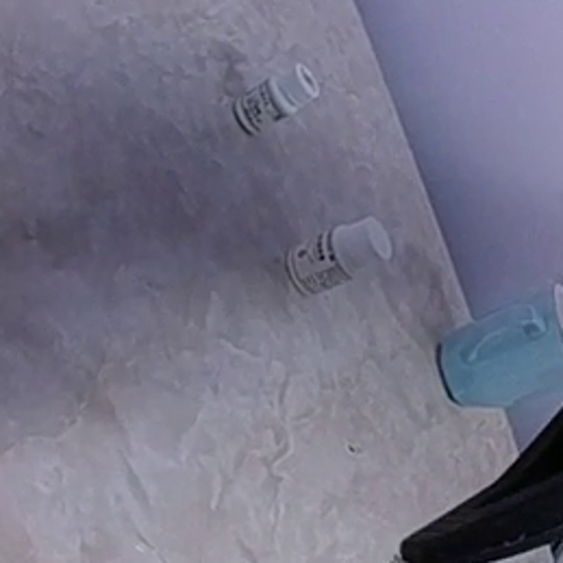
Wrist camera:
Question: If the small white bottle at (329,261) got shoved toward the pale blue mug at (527,351), would it move to the right from the camera's view?
Answer: Yes

Question: Suppose a coordinate system puts the pale blue mug at (527,351) at a lower x than the small white bottle at (329,261). Toward which image side, left or right, does x increase?
Answer: Left

